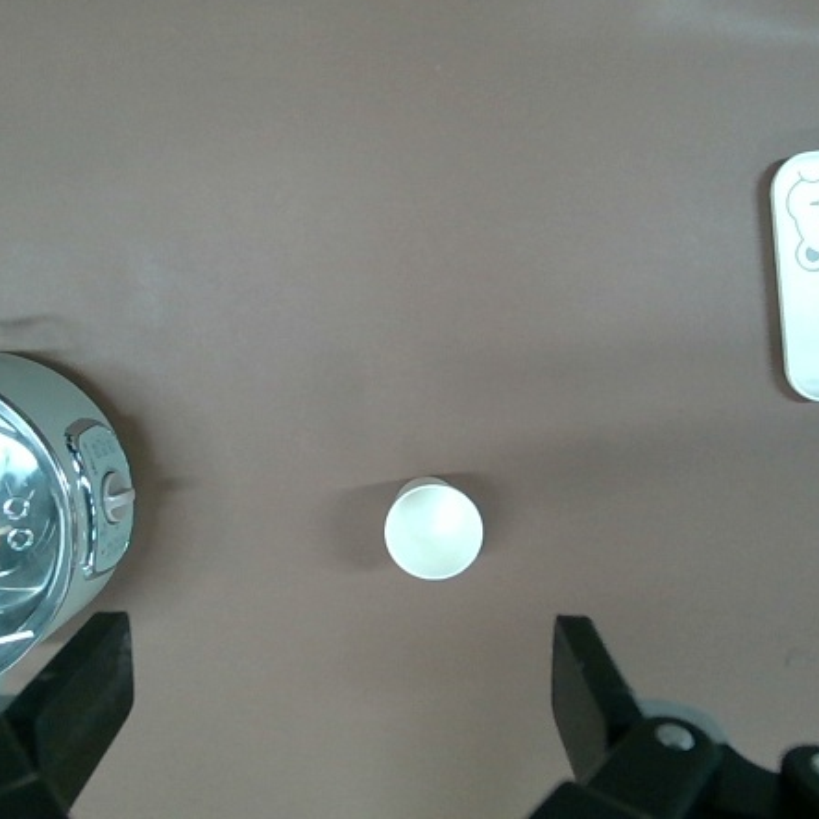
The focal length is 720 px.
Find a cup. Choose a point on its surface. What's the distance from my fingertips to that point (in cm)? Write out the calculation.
Where the fingertips would meet: at (341, 654), depth ≈ 16.4 cm
Cup: at (431, 524), depth ≈ 56.5 cm
Forward = object depth − fingertip depth = 56.5 − 16.4 = 40.1 cm
Right of the fingertips ≈ 4.6 cm
Down from the fingertips ≈ 4.9 cm
Total distance = √(forward² + right² + down²) = √(40.1² + 4.6² + 4.9²) = 40.7 cm
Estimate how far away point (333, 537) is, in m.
0.649
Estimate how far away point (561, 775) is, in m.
0.670
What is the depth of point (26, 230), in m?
0.624
